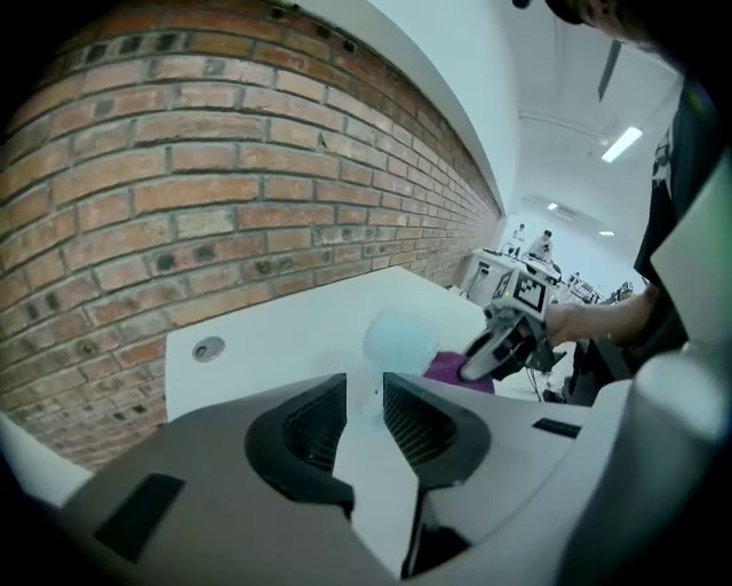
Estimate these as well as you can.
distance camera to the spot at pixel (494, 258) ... 1585 millimetres
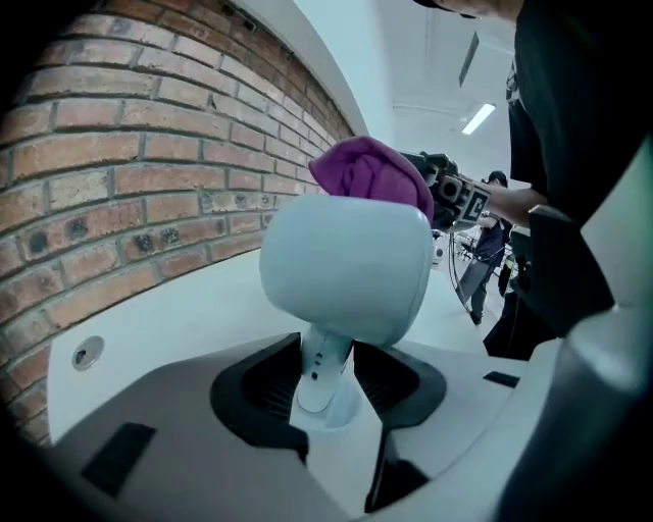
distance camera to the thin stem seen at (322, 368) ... 86 millimetres
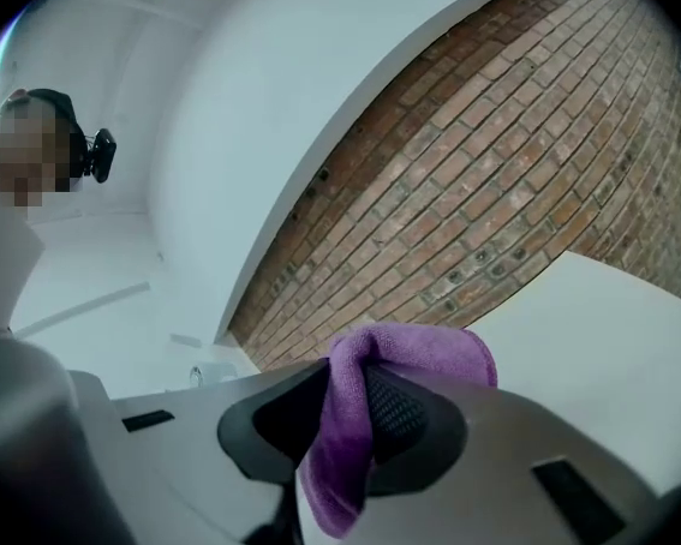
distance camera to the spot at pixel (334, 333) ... 732 millimetres
